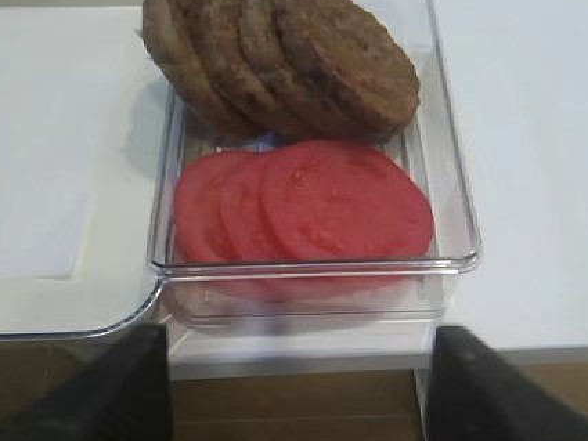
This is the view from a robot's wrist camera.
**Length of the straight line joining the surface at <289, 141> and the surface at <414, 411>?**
35.3 inches

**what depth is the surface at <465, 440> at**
3.9 inches

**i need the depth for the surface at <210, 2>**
12.9 inches

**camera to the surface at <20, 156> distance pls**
14.2 inches

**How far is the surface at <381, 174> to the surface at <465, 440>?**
9.1 inches

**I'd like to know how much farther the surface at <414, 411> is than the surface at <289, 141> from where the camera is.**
31.3 inches

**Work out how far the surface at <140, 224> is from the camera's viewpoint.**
13.0 inches

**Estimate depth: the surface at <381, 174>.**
12.7 inches

